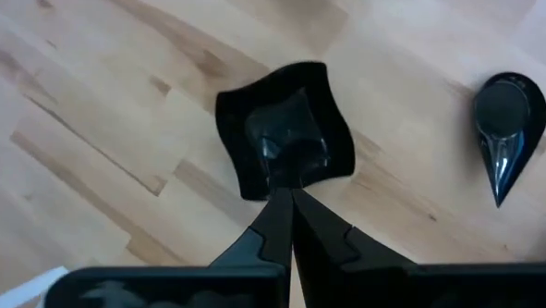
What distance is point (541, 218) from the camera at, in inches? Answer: 8.9
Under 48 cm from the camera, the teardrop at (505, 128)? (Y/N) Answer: Y
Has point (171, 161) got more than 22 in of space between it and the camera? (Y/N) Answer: N
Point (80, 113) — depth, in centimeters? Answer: 27.4
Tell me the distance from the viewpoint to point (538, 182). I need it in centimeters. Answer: 22.7
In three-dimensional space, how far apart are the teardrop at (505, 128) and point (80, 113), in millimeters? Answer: 353
